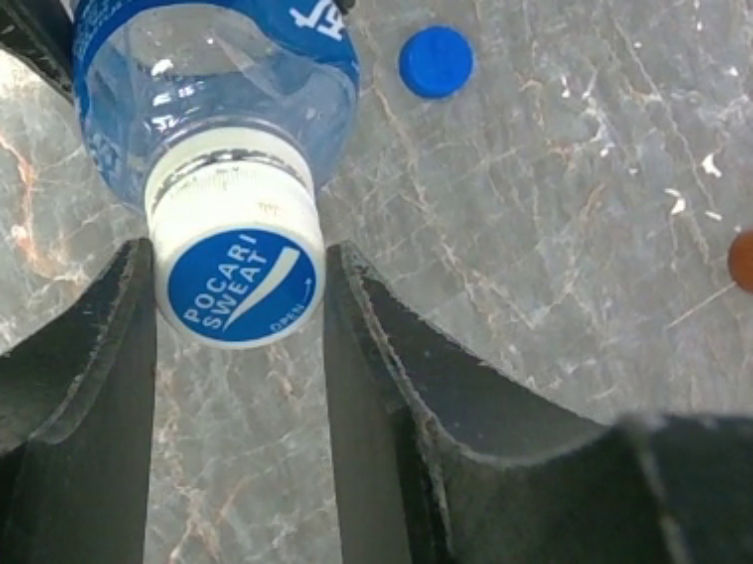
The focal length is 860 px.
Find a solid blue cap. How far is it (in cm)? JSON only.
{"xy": [436, 60], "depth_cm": 36.4}
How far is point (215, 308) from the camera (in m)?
0.141
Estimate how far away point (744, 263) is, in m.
0.375
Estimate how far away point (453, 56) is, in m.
0.365
